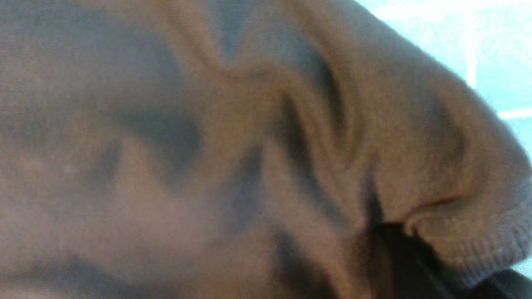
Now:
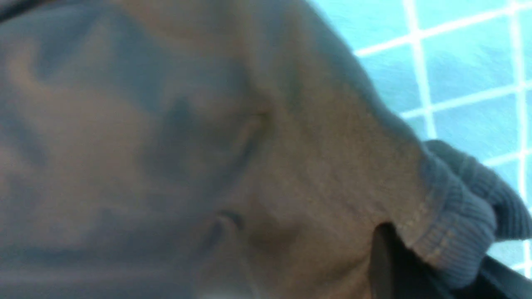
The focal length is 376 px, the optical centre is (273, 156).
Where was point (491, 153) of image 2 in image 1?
out of view
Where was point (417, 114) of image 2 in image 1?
out of view
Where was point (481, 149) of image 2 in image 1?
out of view
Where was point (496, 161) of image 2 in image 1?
out of view
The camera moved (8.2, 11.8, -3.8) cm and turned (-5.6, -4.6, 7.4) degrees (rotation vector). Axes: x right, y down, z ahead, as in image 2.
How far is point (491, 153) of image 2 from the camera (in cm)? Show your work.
Match in image 1: out of view, so can't triangulate
Depth by eye ≈ 21.1 cm
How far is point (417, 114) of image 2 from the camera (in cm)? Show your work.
Match in image 1: out of view, so can't triangulate
Depth by eye ≈ 20.3 cm
